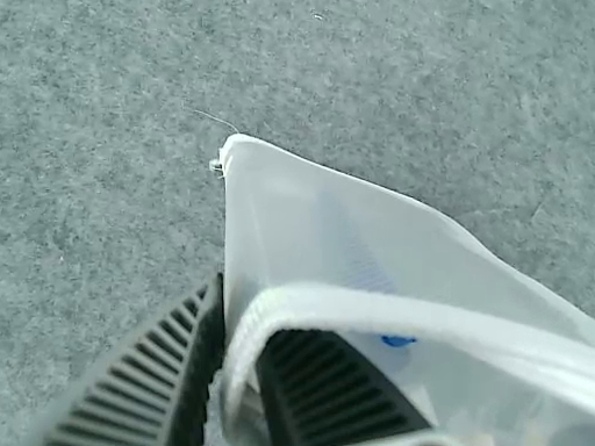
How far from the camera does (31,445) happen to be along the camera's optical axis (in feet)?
0.253

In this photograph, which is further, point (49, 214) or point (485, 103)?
point (485, 103)

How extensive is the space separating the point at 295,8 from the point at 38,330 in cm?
21.8

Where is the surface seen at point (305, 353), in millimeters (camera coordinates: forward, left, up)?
(100, -1, -25)

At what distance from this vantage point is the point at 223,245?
26.8 cm

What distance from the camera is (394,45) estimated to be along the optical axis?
12.08 inches

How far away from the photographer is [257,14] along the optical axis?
11.63 inches

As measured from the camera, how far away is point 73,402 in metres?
0.086

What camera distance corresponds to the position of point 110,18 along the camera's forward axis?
0.917ft

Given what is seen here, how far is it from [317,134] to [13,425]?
8.12 inches

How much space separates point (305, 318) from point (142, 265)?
0.572 feet

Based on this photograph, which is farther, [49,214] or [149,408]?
[49,214]

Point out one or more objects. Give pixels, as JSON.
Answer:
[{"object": "pouch", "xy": [375, 254]}]

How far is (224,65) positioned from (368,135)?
88 millimetres

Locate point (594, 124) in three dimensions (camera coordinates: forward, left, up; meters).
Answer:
(0.317, -0.175, 0.058)

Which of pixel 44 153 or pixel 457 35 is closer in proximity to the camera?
pixel 44 153

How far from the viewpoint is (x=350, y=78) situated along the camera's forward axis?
29.8 centimetres

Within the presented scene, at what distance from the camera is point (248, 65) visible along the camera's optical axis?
289 millimetres
